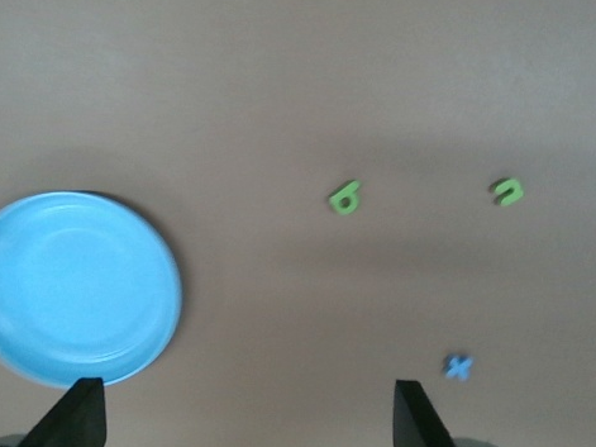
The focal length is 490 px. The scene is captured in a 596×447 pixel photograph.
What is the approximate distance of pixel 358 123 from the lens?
47.4 centimetres

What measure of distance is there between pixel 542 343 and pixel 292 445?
0.982 ft

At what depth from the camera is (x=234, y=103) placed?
0.458 meters

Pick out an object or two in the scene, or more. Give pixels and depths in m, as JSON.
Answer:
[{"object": "blue plate", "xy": [72, 289], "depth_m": 0.479}]

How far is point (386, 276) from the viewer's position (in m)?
0.514

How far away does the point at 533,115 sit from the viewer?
1.606 ft

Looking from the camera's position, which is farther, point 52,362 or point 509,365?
point 509,365

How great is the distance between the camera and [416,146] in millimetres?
485

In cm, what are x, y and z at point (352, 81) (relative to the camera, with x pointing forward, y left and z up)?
(46.4, -5.1, 13.4)

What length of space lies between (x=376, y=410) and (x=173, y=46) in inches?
17.11

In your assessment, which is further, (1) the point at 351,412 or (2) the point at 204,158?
(1) the point at 351,412

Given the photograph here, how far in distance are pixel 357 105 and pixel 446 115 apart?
0.088 metres

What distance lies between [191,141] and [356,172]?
162mm

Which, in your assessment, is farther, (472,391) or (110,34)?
(472,391)

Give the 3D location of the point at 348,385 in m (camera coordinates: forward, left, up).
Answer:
(0.539, -0.055, -0.177)

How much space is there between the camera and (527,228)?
517 millimetres

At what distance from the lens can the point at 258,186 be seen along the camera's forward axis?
1.570ft

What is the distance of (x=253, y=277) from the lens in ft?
1.637
